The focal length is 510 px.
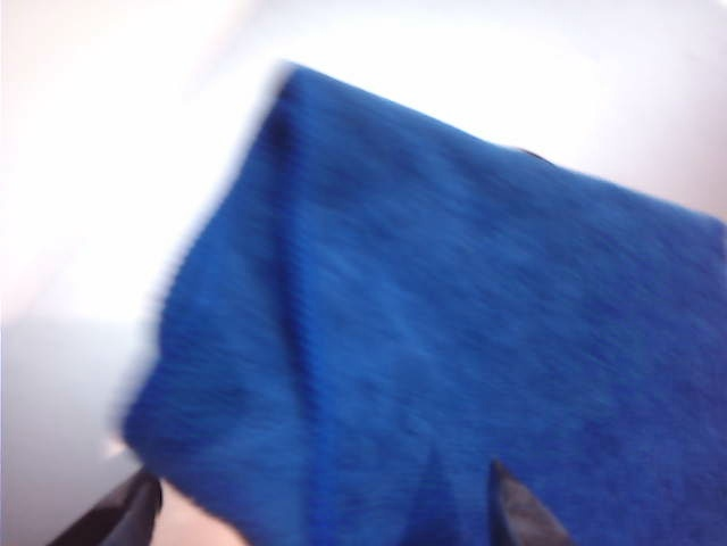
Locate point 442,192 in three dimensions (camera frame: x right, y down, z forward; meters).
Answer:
(0.021, -0.025, 0.155)

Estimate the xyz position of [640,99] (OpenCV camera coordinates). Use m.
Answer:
(0.111, -0.073, 0.216)

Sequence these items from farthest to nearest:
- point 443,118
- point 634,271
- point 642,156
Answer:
point 642,156 > point 443,118 > point 634,271

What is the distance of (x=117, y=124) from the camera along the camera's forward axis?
17.5 centimetres

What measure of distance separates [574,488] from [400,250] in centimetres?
8.1

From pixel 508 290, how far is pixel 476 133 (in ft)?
0.21

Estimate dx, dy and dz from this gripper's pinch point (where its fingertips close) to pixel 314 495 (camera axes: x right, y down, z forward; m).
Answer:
(-0.004, 0.011, 0.019)

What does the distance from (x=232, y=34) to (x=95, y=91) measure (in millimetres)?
50

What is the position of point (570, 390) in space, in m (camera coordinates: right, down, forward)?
(0.058, 0.034, 0.152)

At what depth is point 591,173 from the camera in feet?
0.65

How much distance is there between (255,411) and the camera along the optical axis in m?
0.12

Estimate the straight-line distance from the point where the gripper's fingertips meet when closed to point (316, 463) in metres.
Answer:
0.02

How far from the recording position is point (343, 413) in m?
0.12

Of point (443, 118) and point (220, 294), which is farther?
point (443, 118)

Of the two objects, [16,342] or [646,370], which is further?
[646,370]

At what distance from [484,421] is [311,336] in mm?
53

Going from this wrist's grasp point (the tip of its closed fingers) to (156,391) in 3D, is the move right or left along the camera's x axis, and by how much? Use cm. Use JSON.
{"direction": "left", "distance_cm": 3.9}

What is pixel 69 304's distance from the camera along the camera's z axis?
0.448 feet

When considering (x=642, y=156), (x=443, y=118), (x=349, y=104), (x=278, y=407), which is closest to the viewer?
(x=278, y=407)

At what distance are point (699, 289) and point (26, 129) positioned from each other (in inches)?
8.76

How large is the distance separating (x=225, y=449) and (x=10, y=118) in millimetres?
133

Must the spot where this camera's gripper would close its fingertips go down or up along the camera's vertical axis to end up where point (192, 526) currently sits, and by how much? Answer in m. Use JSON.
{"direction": "down", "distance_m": 0.025}

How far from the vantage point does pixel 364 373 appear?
4.94 inches

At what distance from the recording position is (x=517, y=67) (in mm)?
203

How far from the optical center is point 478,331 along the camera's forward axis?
14.9 centimetres

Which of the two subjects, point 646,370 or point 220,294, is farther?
point 646,370

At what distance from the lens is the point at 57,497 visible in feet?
0.41
